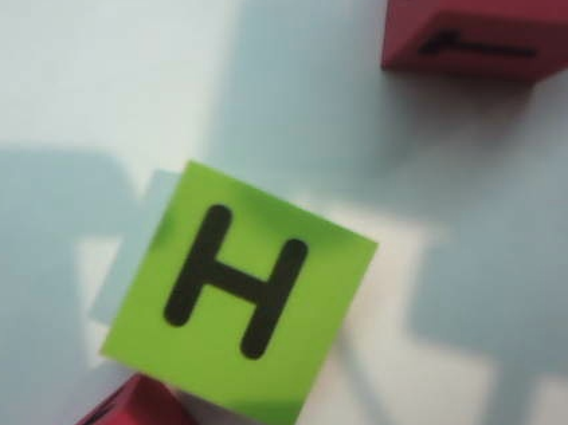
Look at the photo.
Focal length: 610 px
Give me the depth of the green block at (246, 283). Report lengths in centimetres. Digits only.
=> 14.4
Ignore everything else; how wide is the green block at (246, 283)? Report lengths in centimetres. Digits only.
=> 4.9
